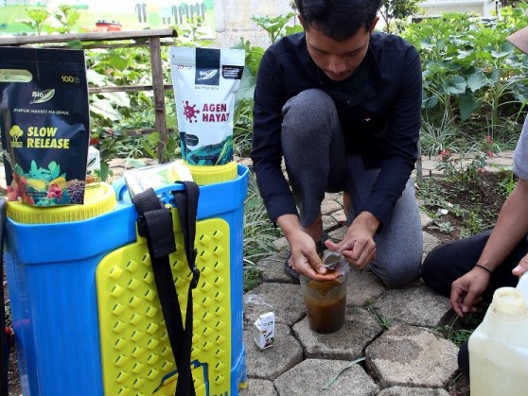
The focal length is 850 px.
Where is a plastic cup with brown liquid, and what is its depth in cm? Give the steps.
Location: (325, 302)
Opposite edges: (325, 281), (325, 333)
Apparent span = 333 - 281 = 52 px
Physical span ≈ 13.0 cm
Depth = focal length · physical span / apparent span = 850 · 13.0 / 52 = 212.5 cm
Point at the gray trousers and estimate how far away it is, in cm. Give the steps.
Location: (349, 176)
Opposite edges: (285, 104), (417, 276)
Apparent span = √((417 - 285)² + (276 - 104)²) = 217 px
Physical span ≈ 61.1 cm
Depth = focal length · physical span / apparent span = 850 · 61.1 / 217 = 239.3 cm
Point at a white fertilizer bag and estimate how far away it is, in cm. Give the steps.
Location: (205, 101)
Opposite edges: (205, 48), (206, 164)
Apparent span = √((206 - 205)² + (164 - 48)²) = 116 px
Physical span ≈ 23.8 cm
Depth = focal length · physical span / apparent span = 850 · 23.8 / 116 = 174.4 cm
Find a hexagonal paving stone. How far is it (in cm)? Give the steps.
Location: (412, 358)
Opposite edges: (365, 354), (455, 361)
Apparent span = √((455 - 365)² + (361 - 354)²) = 90 px
Physical span ≈ 21.9 cm
Depth = focal length · physical span / apparent span = 850 · 21.9 / 90 = 206.8 cm
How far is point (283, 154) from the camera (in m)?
2.40
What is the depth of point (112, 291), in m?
1.59
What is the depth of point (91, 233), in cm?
153.3
